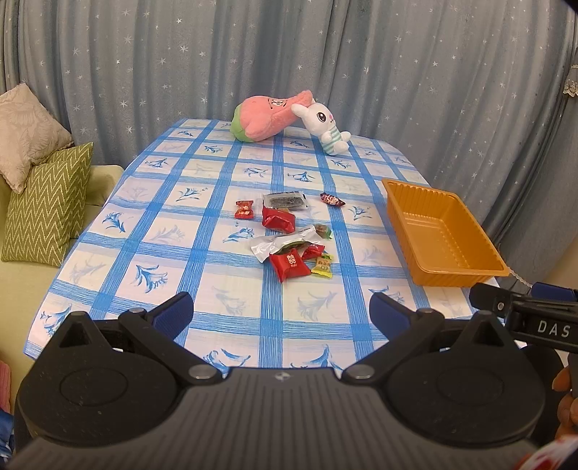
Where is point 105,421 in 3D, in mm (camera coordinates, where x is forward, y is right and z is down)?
(36, -37, 40)

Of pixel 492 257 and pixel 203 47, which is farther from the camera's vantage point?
pixel 203 47

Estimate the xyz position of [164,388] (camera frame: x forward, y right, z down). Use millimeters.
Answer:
(51, -27, 37)

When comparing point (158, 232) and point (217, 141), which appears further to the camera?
point (217, 141)

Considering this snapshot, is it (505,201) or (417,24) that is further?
(505,201)

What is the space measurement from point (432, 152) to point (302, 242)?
2.907 ft

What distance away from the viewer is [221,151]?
2.202ft

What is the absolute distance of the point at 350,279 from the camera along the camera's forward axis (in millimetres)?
393

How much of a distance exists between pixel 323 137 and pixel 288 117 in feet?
0.357

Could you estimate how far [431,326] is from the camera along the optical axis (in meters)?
0.077

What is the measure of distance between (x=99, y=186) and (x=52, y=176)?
25.0 cm

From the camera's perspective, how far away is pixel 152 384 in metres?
0.051

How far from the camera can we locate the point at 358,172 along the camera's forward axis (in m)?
0.672

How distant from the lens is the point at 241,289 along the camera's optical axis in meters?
0.356

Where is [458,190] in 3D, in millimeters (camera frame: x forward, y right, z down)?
(1128, 877, -192)

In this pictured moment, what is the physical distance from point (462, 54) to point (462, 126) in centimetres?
35.1

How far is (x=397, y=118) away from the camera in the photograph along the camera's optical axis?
3.046ft

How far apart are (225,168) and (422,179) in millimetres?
556

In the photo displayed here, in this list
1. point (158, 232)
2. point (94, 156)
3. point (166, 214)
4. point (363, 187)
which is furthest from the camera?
point (94, 156)

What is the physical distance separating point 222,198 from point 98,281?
11.02 inches

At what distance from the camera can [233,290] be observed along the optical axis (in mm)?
351

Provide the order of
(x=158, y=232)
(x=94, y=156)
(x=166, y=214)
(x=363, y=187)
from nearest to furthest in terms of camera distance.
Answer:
(x=158, y=232) < (x=166, y=214) < (x=363, y=187) < (x=94, y=156)

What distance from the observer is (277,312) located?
33.5 centimetres
